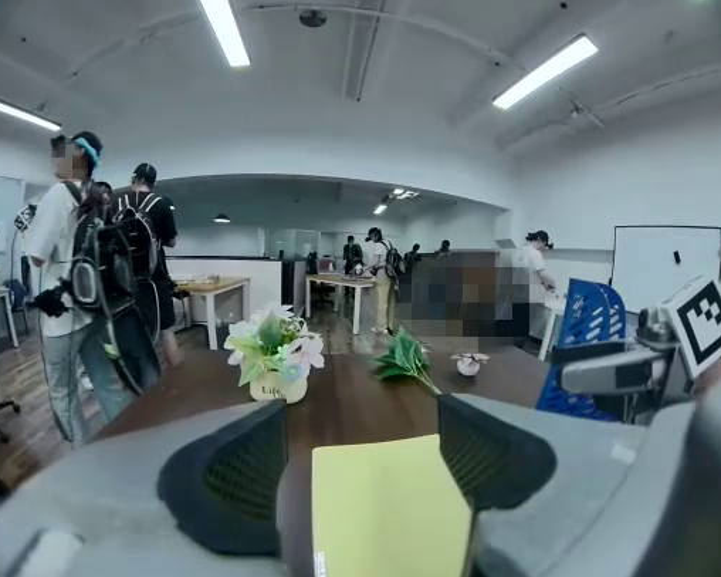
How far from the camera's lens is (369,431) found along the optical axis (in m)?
0.35

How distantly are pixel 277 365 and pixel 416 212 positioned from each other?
5525 mm

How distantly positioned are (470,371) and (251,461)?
61.0cm

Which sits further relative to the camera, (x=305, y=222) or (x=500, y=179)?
(x=305, y=222)

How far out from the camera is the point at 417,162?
2672 millimetres

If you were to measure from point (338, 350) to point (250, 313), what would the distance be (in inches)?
51.54

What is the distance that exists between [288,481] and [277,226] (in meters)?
5.23

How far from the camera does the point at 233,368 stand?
50.9 centimetres

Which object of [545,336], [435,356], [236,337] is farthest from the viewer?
[545,336]

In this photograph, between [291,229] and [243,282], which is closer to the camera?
[243,282]

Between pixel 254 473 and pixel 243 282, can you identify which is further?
pixel 243 282

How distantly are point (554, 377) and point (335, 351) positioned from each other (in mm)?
2158

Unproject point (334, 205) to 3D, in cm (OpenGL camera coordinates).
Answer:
(-63.0, 199.9, -494.4)

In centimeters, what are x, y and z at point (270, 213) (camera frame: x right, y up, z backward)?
(-213.2, 177.2, -472.2)

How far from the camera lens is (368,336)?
2885mm

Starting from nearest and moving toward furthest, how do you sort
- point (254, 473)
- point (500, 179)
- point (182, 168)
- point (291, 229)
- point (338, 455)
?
1. point (254, 473)
2. point (338, 455)
3. point (182, 168)
4. point (500, 179)
5. point (291, 229)

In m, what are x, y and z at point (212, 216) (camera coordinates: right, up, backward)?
(-3.578, 1.745, -4.456)

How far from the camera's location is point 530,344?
2.63 m

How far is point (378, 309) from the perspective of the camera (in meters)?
2.95

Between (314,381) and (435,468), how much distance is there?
1.147 ft

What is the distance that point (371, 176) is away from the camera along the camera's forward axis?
2.62 meters

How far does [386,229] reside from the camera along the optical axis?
5259 millimetres

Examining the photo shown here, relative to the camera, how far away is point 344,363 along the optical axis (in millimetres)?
605
